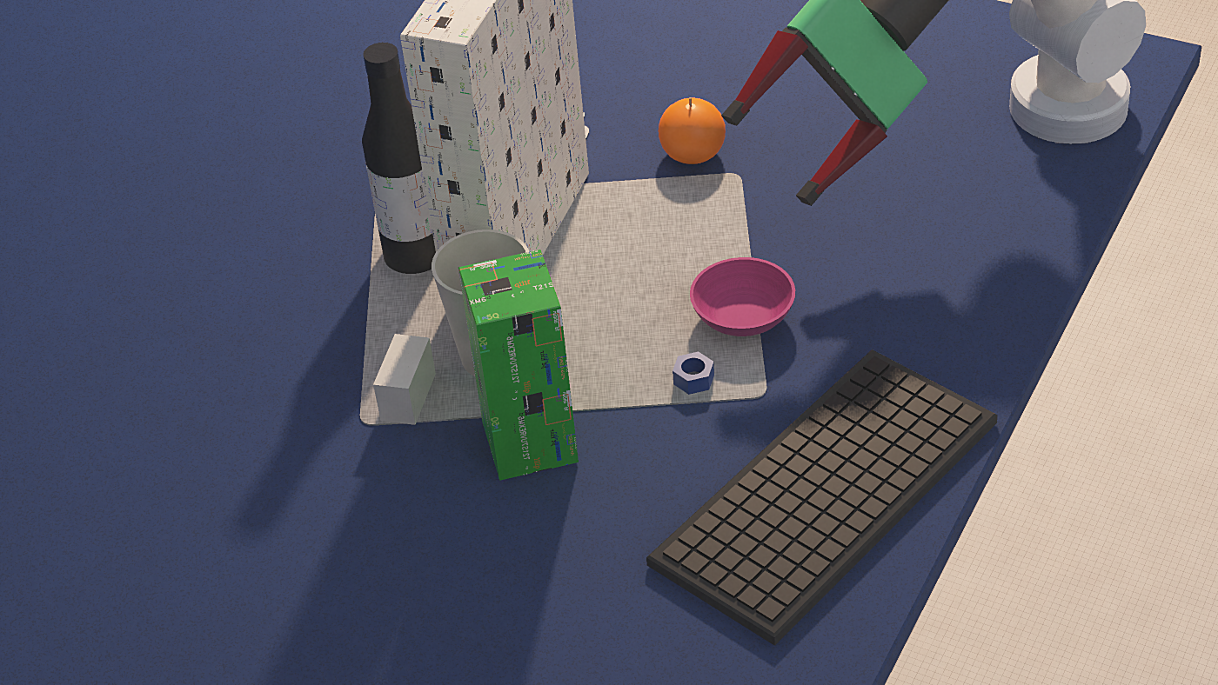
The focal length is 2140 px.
The camera depth at the block at (404, 379) is 1.82 m.
Measured from the camera, the bottle at (396, 166) is 1.90 m away.
The camera is separated from the box at (519, 363) by 1.70 m.
In this image, the depth of the spot at pixel (683, 102) is roughly 2.05 m.
The depth of the spot at pixel (1062, 225) is 1.98 m.
The spot at pixel (430, 176) has a depth from the camera of 1.83 m.
Of the nut at (693, 365) and the spot at pixel (363, 111), the one in front from the camera's view is the nut at (693, 365).
